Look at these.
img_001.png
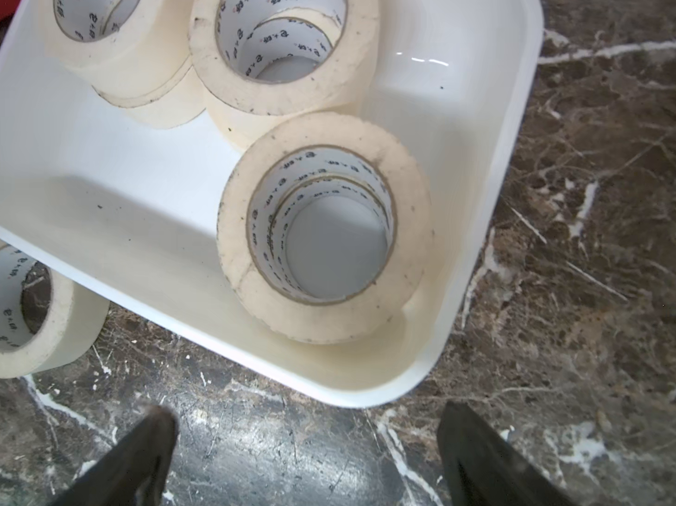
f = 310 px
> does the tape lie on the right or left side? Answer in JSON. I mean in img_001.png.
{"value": "left"}
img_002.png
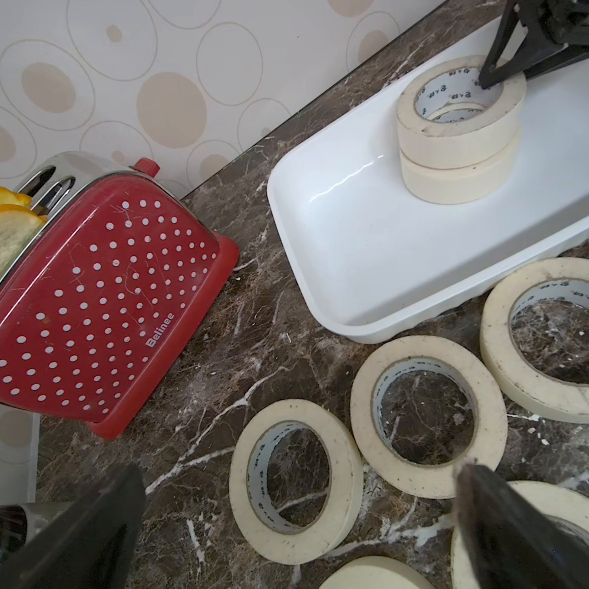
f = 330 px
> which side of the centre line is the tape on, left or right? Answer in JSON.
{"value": "right"}
